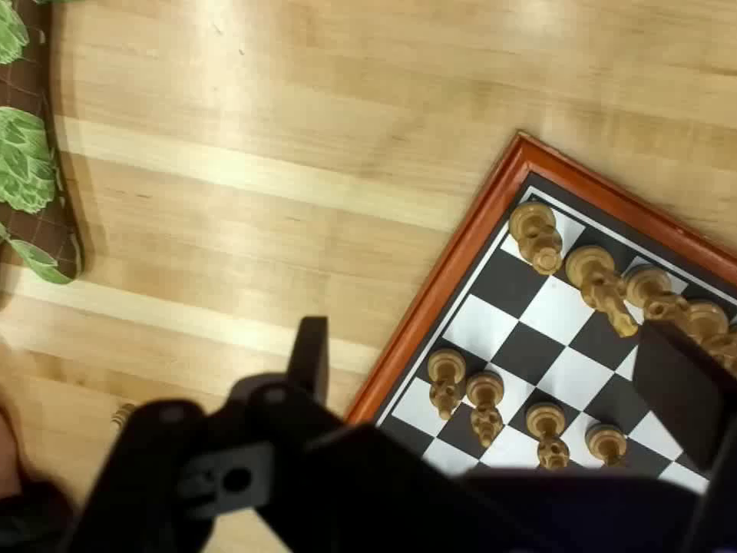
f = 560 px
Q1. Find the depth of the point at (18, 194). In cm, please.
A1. 43 centimetres

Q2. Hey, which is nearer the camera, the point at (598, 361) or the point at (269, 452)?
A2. The point at (269, 452)

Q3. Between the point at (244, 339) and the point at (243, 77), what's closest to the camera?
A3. The point at (243, 77)

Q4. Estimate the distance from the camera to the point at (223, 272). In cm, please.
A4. 45 centimetres

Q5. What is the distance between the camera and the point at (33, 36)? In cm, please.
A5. 40 centimetres

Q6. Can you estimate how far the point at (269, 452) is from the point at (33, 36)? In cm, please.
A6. 41 centimetres

